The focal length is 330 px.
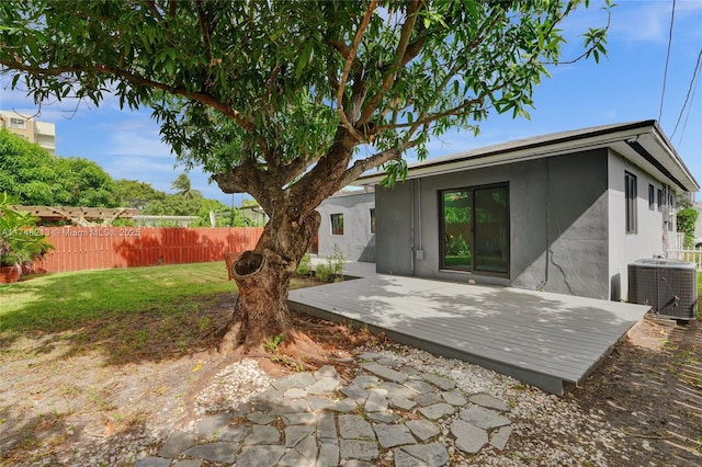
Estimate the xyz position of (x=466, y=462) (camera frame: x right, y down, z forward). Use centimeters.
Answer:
(74, 145, 207)

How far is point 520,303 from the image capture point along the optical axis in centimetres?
564

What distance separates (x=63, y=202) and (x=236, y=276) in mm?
27194

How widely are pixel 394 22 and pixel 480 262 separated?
561 cm

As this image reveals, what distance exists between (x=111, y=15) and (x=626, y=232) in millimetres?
8618

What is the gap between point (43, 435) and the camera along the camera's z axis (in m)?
2.36

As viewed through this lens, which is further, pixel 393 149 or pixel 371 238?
pixel 371 238

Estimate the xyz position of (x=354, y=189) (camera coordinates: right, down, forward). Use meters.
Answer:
(0.18, -2.13, 15.59)

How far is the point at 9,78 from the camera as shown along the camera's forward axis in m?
3.14

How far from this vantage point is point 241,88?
10.5 ft

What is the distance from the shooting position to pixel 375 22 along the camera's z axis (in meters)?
2.51

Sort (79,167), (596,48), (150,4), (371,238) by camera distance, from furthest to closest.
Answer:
(79,167), (371,238), (596,48), (150,4)

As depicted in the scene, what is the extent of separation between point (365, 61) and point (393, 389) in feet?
10.6

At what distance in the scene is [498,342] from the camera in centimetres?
379

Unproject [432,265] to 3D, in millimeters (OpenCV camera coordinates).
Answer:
(2093, 829, 8344)

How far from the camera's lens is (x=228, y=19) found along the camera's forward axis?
2.81 m

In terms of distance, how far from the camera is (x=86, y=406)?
108 inches

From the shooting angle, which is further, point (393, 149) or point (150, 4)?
point (393, 149)

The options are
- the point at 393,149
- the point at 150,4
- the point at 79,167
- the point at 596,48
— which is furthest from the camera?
the point at 79,167

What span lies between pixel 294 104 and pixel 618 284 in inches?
259

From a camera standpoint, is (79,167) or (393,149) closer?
(393,149)

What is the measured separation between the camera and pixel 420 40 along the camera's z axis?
125 inches

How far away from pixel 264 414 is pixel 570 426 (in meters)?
2.35
